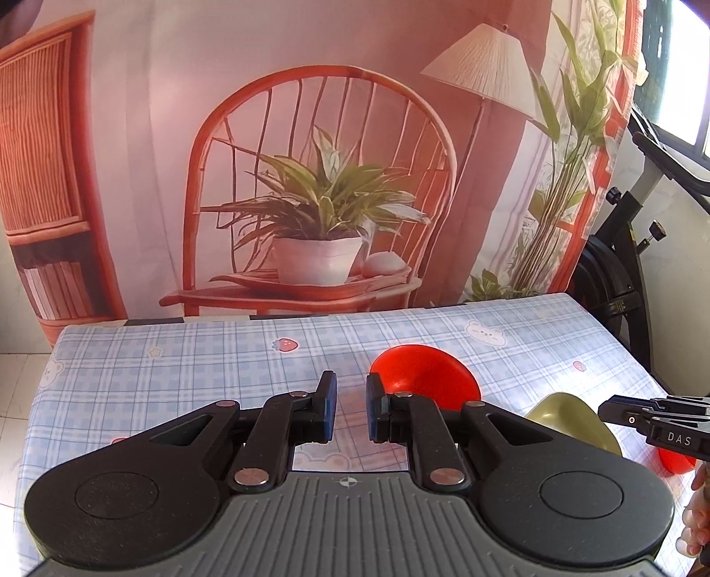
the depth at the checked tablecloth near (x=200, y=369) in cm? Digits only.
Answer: 35.2
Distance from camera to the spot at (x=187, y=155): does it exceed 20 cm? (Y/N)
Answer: Y.
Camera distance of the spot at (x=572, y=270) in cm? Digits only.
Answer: 78.4
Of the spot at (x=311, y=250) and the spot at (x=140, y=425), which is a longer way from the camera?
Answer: spot at (x=311, y=250)
